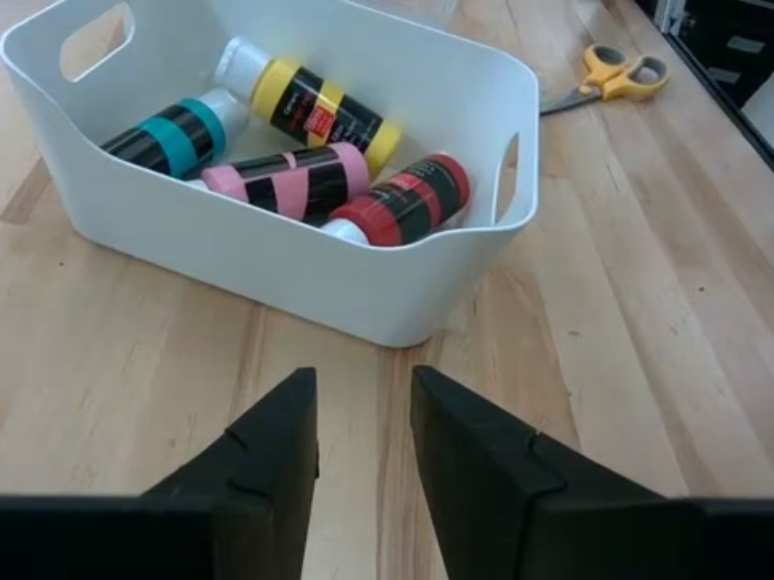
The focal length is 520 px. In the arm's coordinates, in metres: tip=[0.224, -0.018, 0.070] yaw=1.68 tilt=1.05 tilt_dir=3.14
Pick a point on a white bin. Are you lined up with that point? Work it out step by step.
White bin: at (447, 86)
Where the gripper would land if lowered straight down: (304, 513)
Error right in the picture ≈ 0.060 m
Error up in the picture ≈ 0.191 m
Picture right, in the arm's axes = (cos(yaw), sin(yaw)) = (cos(1.68), sin(1.68)) = (-0.109, 0.994)
Picture up, in the arm's axes = (-sin(yaw), cos(yaw)) = (-0.994, -0.109)
Move = error right · picture right + error up · picture up = 0.060 · (-0.109, 0.994) + 0.191 · (-0.994, -0.109) = (-0.196, 0.039) m
New position = tip + move = (0.224, -0.018) + (-0.196, 0.039) = (0.028, 0.021) m
Distance to move = √((-0.196)² + 0.039²) = 0.200 m
Lined up (within 0.02 m)? 0.200 ≥ 0.02, so no
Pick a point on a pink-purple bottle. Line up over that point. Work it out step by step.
Pink-purple bottle: at (300, 184)
Where the gripper would land if lowered straight down: (304, 513)
Error right in the picture ≈ -0.009 m
Error up in the picture ≈ 0.129 m
Picture right, in the arm's axes = (cos(yaw), sin(yaw)) = (cos(1.68), sin(1.68)) = (-0.109, 0.994)
Picture up, in the arm's axes = (-sin(yaw), cos(yaw)) = (-0.994, -0.109)
Move = error right · picture right + error up · picture up = -0.009 · (-0.109, 0.994) + 0.129 · (-0.994, -0.109) = (-0.127, -0.023) m
New position = tip + move = (0.224, -0.018) + (-0.127, -0.023) = (0.097, -0.041) m
Distance to move = √((-0.127)² + (-0.023)²) = 0.129 m
Lined up before moving (within 0.02 m)? 0.129 ≥ 0.02, so no
